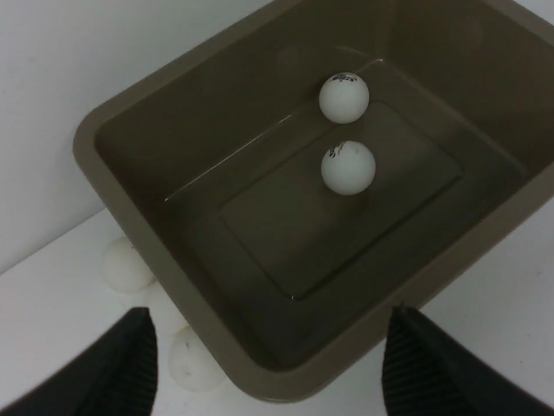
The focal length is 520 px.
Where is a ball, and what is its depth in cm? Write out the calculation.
Position in the image: (344, 92)
Opposite edges: (325, 116), (362, 79)
Apparent size = sqrt((362 - 325)^2 + (116 - 79)^2) = 52 px
True size ≈ 3.8 cm
Distance = focal length * true size / apparent size = 520 * 3.8 / 52 = 38.0 cm
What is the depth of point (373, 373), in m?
0.333
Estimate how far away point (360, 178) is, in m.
0.361
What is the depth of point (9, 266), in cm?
40.3
